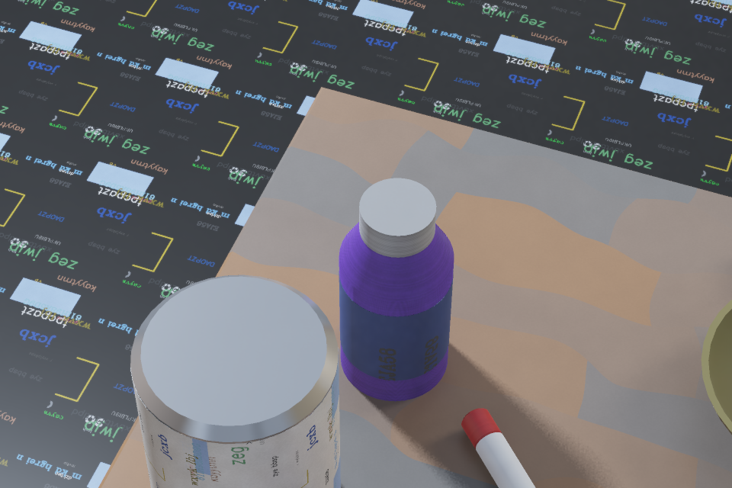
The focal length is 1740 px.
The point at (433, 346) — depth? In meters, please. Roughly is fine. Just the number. 0.72
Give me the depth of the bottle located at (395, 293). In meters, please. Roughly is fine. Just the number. 0.68
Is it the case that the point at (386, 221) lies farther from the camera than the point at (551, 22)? no
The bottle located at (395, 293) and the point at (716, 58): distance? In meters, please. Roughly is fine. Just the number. 1.28
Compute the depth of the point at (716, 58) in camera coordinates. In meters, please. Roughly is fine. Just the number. 1.89
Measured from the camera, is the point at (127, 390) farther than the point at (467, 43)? no
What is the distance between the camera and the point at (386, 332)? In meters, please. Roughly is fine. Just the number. 0.70
